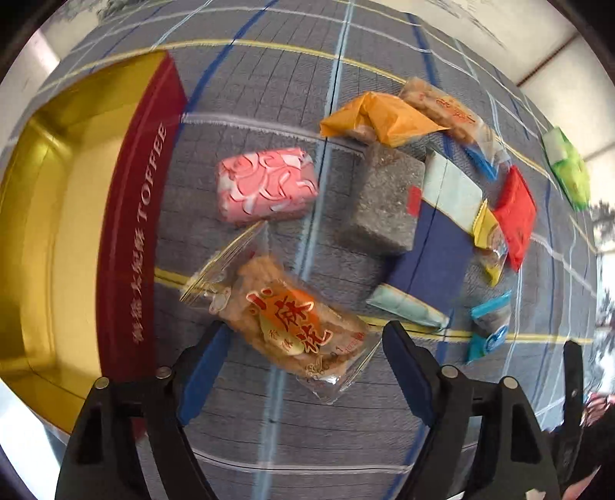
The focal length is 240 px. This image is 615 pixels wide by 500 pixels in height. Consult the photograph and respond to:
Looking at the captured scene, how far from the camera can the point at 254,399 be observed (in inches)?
4.59

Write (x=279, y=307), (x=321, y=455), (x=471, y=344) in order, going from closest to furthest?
(x=279, y=307), (x=321, y=455), (x=471, y=344)

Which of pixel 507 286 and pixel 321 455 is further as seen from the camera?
pixel 507 286

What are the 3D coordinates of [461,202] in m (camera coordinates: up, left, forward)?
(0.041, -0.106, 0.132)

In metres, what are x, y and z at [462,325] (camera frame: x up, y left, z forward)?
(-0.046, -0.114, 0.140)

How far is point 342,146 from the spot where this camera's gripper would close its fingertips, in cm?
11.4

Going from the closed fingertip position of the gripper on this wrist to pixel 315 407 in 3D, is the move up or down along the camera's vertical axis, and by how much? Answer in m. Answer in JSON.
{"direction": "down", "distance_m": 0.051}

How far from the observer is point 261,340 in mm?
95

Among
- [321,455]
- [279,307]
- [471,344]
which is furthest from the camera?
[471,344]

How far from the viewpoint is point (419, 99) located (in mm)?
143

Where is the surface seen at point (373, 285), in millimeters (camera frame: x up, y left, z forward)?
(-14, -40, 134)

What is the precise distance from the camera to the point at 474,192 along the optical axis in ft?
0.445

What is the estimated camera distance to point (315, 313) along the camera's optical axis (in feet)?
0.308

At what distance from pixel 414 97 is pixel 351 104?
7.9cm

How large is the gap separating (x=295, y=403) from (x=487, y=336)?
13.9 centimetres

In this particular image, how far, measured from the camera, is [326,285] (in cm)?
13.0

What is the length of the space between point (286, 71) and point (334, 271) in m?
0.164

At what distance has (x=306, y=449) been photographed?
11.6 cm

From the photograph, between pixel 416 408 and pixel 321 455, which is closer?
pixel 416 408

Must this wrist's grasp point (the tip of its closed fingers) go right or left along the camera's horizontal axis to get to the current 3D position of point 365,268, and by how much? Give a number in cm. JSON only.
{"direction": "right", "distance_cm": 3.5}

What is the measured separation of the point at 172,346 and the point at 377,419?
0.134 m

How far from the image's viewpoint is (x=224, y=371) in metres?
0.116

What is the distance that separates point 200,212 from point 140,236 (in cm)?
3.8

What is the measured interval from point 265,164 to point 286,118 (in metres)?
0.059

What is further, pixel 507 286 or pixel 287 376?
pixel 507 286

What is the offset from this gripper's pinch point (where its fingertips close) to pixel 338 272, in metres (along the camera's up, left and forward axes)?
(0.029, -0.019, 0.002)

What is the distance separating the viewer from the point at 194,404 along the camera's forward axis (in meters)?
0.064
